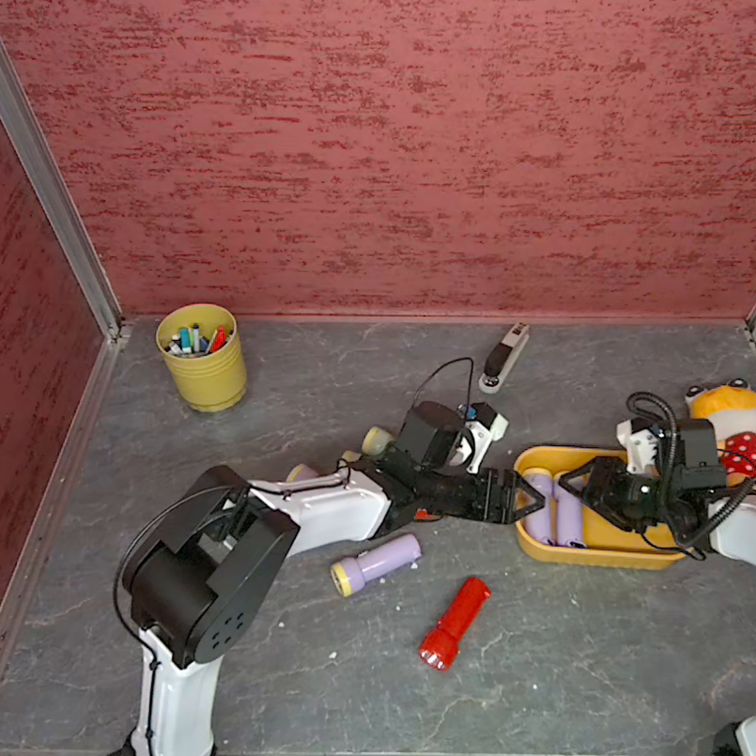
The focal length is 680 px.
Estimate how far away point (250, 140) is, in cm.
98.4
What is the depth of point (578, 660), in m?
0.859
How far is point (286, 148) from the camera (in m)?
0.995
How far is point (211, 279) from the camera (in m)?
1.204
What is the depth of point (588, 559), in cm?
93.0
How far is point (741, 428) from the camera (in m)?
1.013
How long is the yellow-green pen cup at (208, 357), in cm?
17.8
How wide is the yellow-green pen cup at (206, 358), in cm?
11.0
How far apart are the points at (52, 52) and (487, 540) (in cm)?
88.2
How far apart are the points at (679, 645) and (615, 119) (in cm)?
71.7
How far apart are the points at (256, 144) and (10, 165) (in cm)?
34.9
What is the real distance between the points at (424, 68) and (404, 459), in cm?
52.1
